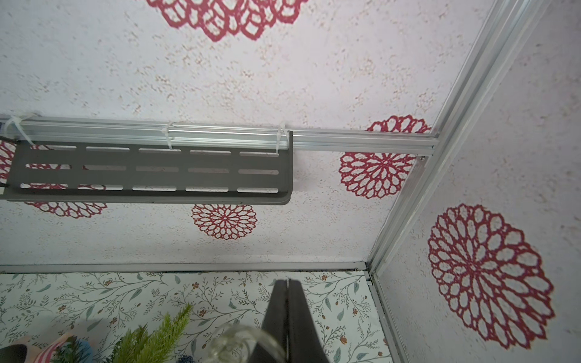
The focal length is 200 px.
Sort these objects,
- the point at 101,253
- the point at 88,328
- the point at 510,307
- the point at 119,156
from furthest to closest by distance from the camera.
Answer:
the point at 101,253 > the point at 88,328 > the point at 119,156 > the point at 510,307

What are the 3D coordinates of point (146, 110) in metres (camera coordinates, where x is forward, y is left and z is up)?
(0.374, 0.261, 0.116)

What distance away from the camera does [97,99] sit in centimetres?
35.6

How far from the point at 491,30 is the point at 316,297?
62.1 centimetres

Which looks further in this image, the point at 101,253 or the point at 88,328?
the point at 101,253

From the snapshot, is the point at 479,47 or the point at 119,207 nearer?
the point at 479,47

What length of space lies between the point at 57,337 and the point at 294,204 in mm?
624

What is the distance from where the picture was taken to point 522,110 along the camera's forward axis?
11.00 inches

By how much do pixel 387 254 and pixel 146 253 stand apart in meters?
0.72

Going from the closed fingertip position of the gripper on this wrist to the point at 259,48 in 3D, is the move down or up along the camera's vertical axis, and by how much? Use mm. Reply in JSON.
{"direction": "up", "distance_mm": 245}

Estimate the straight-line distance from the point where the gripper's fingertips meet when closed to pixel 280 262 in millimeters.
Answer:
597

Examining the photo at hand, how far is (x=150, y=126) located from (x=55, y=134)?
159 millimetres

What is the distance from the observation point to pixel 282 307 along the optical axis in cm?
7.5

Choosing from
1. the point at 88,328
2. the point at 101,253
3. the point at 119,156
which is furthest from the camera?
the point at 101,253

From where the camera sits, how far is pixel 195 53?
325 millimetres

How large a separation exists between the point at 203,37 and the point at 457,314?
24.97 inches

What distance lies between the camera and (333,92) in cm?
37.0

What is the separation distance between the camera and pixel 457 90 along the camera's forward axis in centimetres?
34.9

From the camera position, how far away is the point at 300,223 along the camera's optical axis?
0.57 m

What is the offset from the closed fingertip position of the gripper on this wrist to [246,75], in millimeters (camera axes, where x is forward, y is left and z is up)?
(251, 71, 214)

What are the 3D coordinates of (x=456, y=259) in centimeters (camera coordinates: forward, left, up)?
(38.3, -31.8, -14.3)

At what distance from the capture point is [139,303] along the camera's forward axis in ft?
1.75

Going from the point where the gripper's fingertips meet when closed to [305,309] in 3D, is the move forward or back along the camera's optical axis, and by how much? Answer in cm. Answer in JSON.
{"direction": "back", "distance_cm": 2.1}

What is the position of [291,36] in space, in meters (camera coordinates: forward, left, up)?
(0.319, -0.005, 0.208)

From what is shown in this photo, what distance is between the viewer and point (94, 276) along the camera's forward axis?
1.890 ft

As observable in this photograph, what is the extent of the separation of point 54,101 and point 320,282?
2.292 feet
